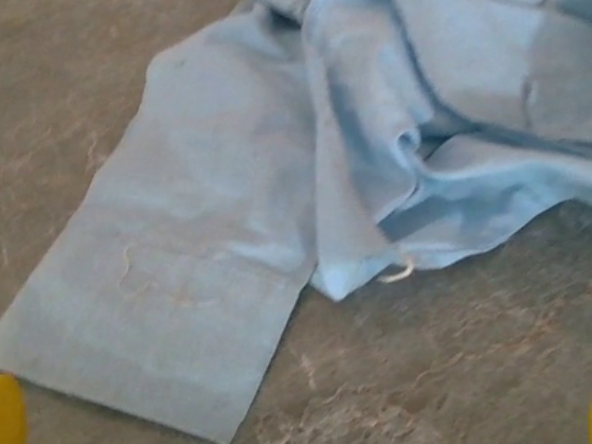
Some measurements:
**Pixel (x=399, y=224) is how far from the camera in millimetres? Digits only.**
201

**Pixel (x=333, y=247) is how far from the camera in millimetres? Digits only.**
188

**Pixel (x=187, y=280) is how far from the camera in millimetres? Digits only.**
200

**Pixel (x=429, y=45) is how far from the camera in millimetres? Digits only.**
235

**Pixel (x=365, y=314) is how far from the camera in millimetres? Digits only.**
193

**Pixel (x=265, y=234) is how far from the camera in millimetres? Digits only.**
208

